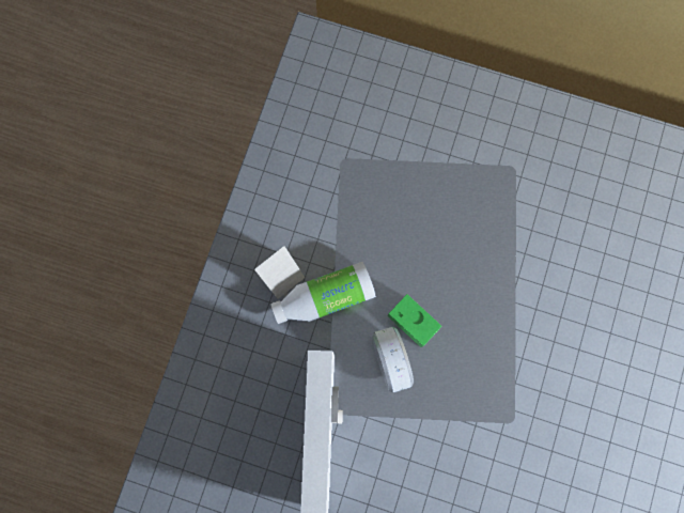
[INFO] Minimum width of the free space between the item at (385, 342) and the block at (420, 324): 0.4 inches
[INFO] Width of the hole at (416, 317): 0.8 inches
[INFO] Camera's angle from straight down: 11 deg
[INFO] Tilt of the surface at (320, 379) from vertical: 90 deg
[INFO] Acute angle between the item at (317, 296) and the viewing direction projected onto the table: 71 deg
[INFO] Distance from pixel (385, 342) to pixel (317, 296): 4.5 inches
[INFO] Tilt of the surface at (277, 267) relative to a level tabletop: 69 deg
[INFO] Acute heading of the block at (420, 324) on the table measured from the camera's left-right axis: 43 deg
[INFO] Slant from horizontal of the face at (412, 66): 0 deg
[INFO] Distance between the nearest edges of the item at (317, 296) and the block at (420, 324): 1.2 inches
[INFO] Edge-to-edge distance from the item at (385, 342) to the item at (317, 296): 1.9 inches
